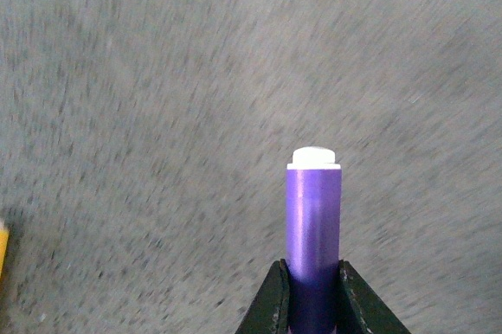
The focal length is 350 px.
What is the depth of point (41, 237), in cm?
15.9
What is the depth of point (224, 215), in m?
0.169
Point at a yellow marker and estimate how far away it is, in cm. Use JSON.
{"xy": [4, 232], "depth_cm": 15.7}
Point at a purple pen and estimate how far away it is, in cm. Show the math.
Pixel: (314, 175)
Edge pixels: (290, 275), (336, 277)
Size in pixels = √((336 - 290)² + (277 - 275)²) = 46 px
Actual size ≈ 1.2 cm
Distance from the camera = focal length × actual size / size in pixels = 350 × 1.2 / 46 = 9.1 cm
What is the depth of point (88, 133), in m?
0.174
